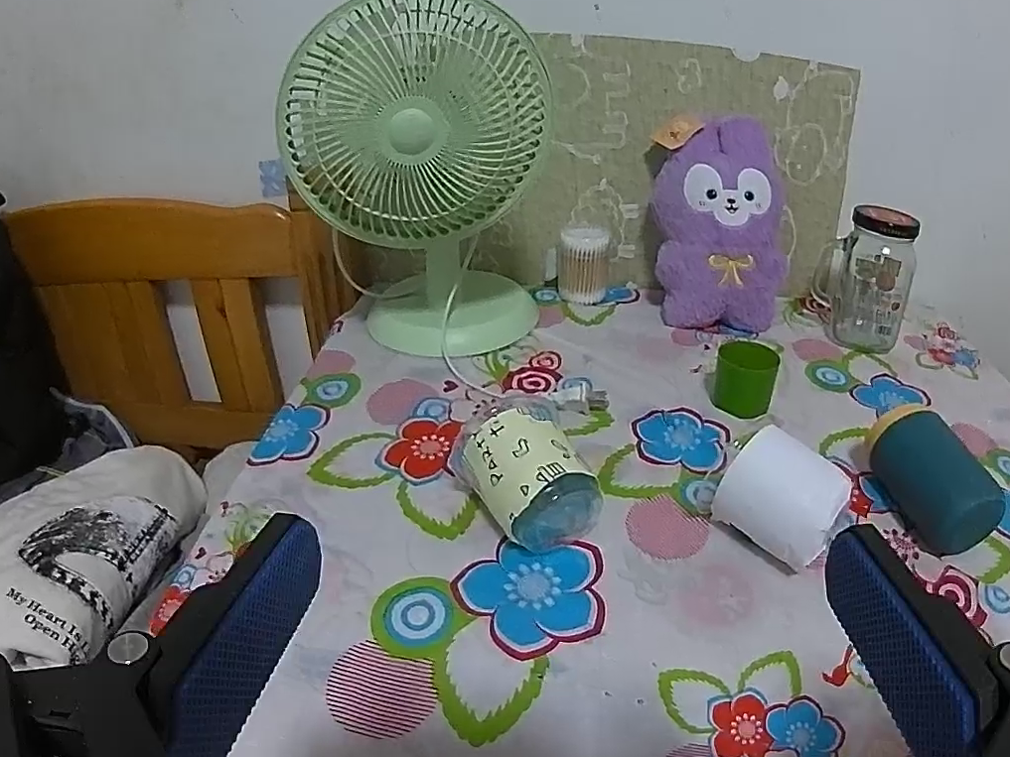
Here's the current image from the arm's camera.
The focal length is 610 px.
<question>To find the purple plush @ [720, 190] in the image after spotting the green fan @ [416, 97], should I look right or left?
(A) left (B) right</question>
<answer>B</answer>
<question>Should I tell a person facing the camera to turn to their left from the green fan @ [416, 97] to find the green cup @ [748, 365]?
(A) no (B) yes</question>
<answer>B</answer>
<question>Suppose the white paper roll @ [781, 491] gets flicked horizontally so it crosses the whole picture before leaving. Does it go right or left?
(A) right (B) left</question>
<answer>B</answer>
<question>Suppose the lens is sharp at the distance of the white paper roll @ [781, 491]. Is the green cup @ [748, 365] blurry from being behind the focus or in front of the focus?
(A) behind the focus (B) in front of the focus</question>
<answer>A</answer>
